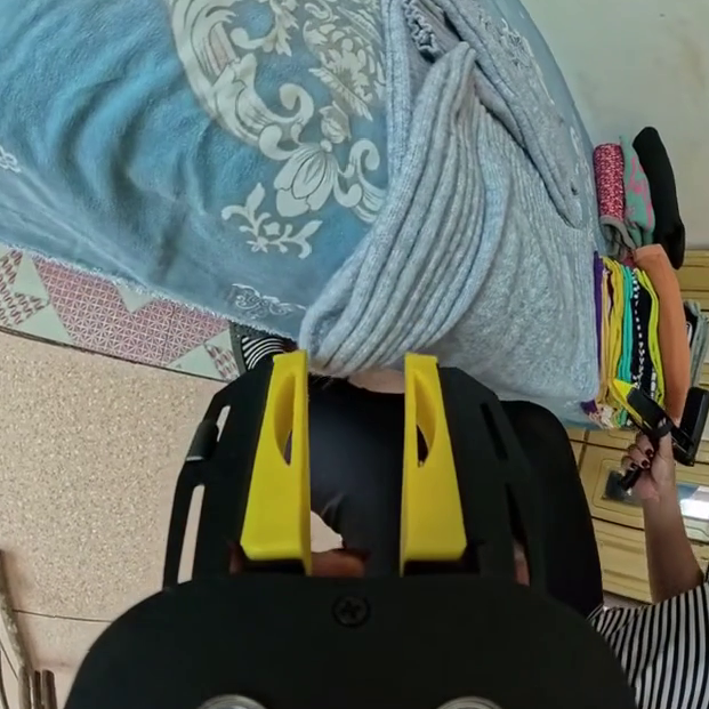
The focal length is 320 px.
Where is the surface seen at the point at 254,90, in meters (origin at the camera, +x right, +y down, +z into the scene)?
(-0.048, -0.129, 0.121)

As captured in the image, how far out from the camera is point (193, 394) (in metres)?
0.697

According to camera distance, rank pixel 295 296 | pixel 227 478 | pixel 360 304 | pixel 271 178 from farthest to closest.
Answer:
1. pixel 295 296
2. pixel 360 304
3. pixel 271 178
4. pixel 227 478

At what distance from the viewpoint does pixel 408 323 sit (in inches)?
8.84

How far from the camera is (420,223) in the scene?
0.196m

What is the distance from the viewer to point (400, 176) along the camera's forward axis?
0.610ft

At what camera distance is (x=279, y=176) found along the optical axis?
152 mm

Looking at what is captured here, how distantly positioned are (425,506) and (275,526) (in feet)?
0.115

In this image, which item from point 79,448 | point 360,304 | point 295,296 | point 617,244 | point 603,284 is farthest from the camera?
point 617,244

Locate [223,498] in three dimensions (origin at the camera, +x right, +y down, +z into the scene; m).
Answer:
(-0.032, 0.035, 0.069)

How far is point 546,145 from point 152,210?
1.607 ft

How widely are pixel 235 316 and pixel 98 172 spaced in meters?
0.267

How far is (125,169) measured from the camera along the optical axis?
12.7cm

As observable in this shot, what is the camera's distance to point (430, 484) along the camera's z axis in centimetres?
7.4

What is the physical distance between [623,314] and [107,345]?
1.259m

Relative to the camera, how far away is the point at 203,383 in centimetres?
71.1

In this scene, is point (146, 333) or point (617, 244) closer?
point (146, 333)

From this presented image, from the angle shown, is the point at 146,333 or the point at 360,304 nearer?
the point at 360,304

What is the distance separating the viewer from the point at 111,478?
22.46 inches

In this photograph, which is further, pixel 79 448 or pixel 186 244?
pixel 79 448

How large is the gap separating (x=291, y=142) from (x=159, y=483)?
2.582ft

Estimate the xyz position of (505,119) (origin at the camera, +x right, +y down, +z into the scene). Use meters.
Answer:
(0.170, -0.267, 0.282)

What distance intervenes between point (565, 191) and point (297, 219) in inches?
18.43
